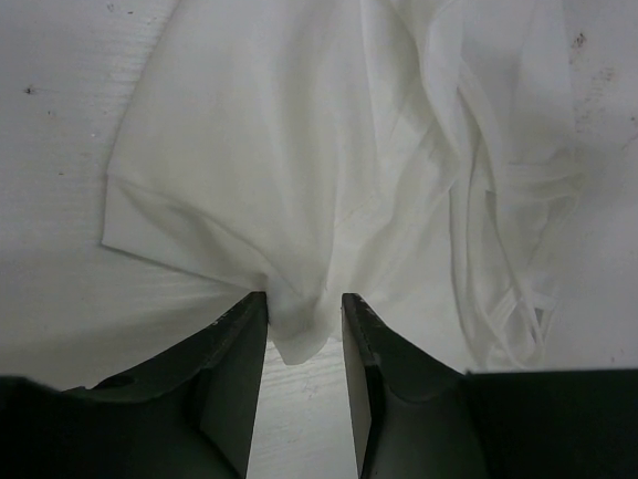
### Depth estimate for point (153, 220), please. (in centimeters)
15.3 cm

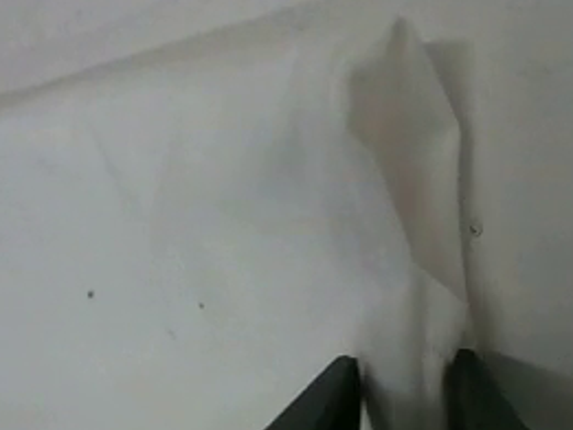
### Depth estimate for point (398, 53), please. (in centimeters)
14.4 cm

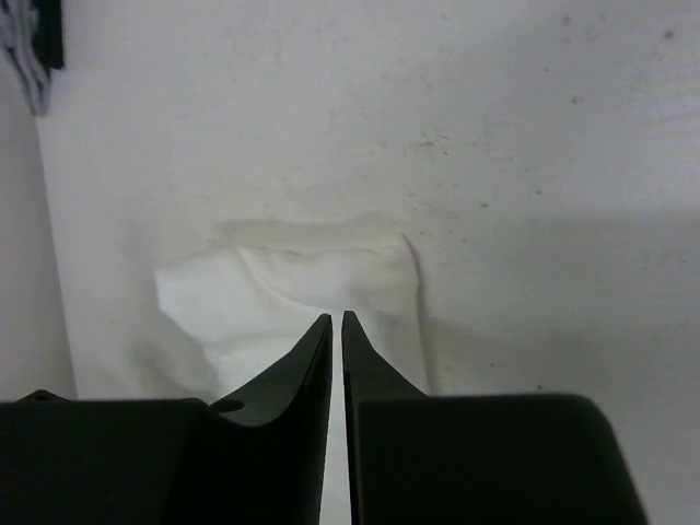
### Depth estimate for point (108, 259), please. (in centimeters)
43.5 cm

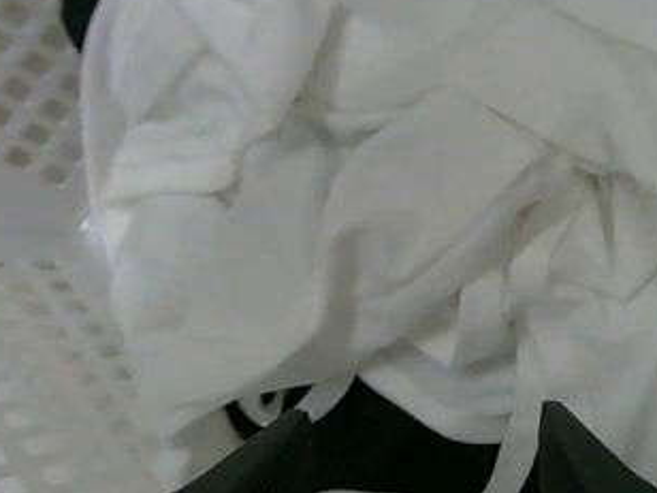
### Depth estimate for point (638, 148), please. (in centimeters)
16.0 cm

